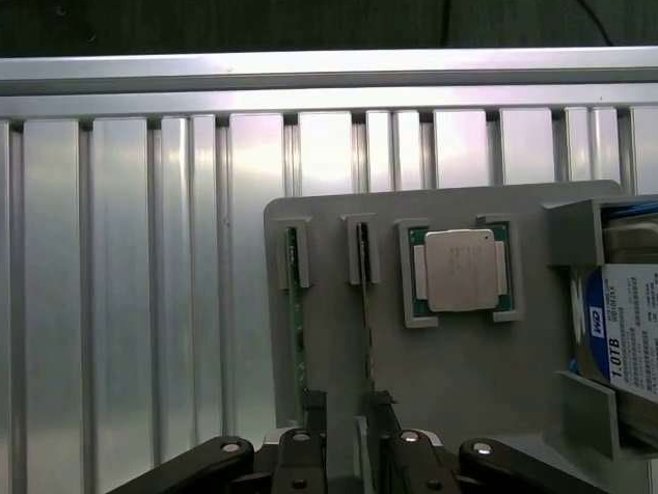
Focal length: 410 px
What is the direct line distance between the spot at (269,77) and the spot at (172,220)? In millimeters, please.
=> 101
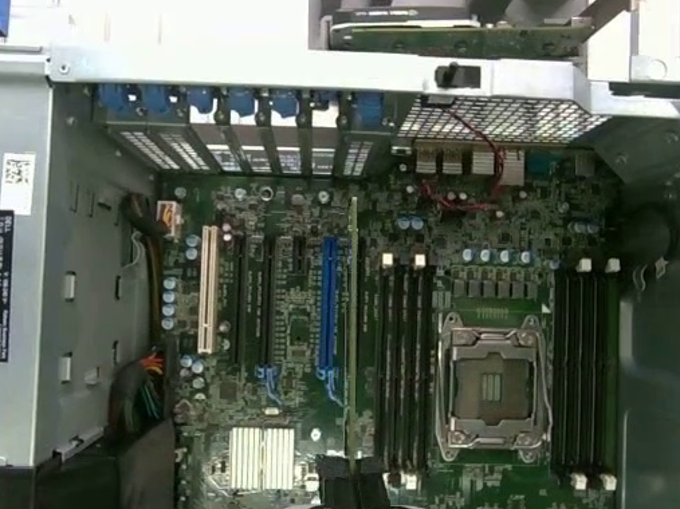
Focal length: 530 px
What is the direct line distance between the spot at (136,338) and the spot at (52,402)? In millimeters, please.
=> 107
